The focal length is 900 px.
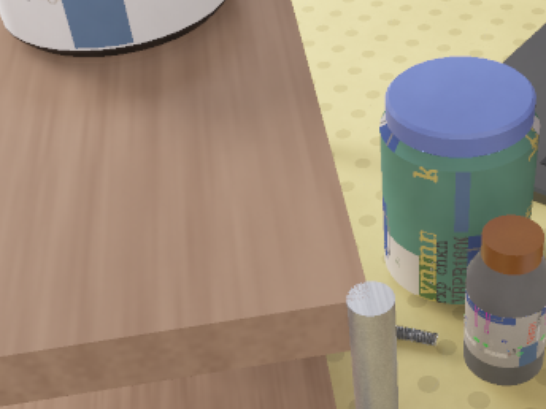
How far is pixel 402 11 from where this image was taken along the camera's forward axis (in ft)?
2.648

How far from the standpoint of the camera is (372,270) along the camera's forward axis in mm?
556

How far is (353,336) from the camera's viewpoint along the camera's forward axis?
8.38 inches

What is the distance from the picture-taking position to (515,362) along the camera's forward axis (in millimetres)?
464

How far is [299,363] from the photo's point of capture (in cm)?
48.3

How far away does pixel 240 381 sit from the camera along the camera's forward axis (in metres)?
0.478

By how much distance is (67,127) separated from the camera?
0.915 ft

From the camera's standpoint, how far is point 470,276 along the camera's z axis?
45.3cm

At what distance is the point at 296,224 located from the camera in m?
0.232
